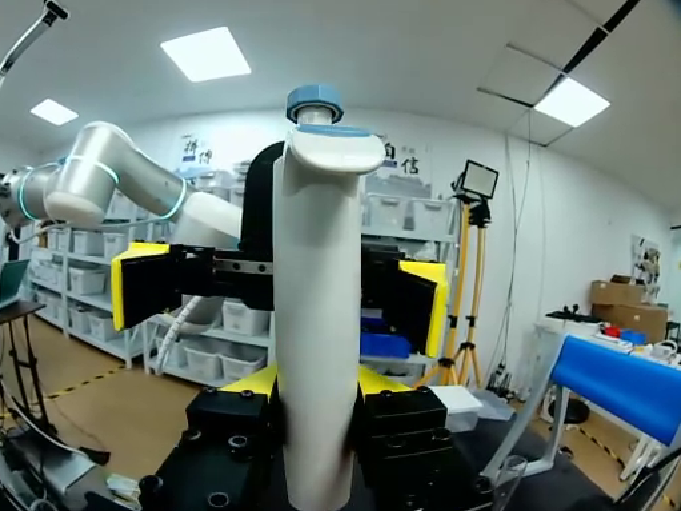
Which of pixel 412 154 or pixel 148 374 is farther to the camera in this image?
pixel 412 154

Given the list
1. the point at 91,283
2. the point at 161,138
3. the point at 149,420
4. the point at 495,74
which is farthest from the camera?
the point at 161,138

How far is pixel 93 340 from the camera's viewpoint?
1888 millimetres

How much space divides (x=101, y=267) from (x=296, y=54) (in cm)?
303.8

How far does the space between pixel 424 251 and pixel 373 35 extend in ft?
4.89

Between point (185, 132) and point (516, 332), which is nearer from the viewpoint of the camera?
point (516, 332)

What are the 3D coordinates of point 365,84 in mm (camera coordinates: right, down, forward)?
(240, -1453, 2083)

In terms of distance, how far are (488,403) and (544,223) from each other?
2566 mm

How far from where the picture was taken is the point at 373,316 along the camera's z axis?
2.35 metres

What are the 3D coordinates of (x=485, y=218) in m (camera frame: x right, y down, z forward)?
(1.054, -0.273, 1.834)

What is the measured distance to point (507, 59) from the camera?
1375mm

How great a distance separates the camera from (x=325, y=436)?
79 mm

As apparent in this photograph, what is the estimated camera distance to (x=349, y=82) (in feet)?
6.75

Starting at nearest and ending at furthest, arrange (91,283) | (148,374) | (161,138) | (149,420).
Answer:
(149,420), (148,374), (91,283), (161,138)

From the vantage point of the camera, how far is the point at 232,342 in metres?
2.18

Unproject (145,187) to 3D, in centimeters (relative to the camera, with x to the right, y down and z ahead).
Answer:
(-38.8, -14.1, 45.6)

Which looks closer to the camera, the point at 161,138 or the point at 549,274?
the point at 549,274

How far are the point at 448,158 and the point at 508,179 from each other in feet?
2.22

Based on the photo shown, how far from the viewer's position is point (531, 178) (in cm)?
237.5

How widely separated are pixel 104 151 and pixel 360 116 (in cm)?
247.8

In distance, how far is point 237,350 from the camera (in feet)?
6.93

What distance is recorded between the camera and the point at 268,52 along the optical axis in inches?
66.29

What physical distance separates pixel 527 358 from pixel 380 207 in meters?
2.16
